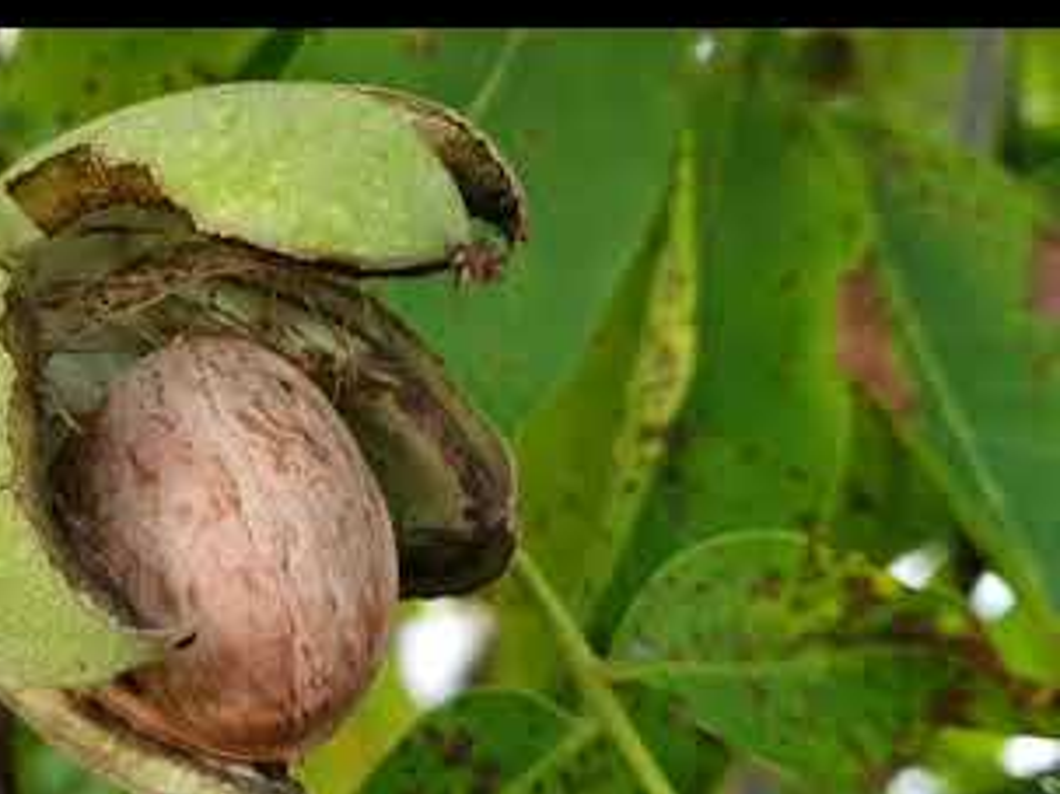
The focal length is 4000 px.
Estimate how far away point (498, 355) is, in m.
0.408
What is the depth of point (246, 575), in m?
0.326
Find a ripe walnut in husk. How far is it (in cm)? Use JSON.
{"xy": [138, 295], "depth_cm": 35.2}
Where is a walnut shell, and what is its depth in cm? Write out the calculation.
Location: (236, 547)
Endpoints: (180, 341), (288, 757)
Apparent span = √((288 − 180)² + (757 − 341)²) = 430 px
True span ≈ 3.5 cm
Depth = focal length × true span / apparent span = 4000 × 3.5 / 430 = 32.6 cm
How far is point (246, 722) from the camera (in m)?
0.327
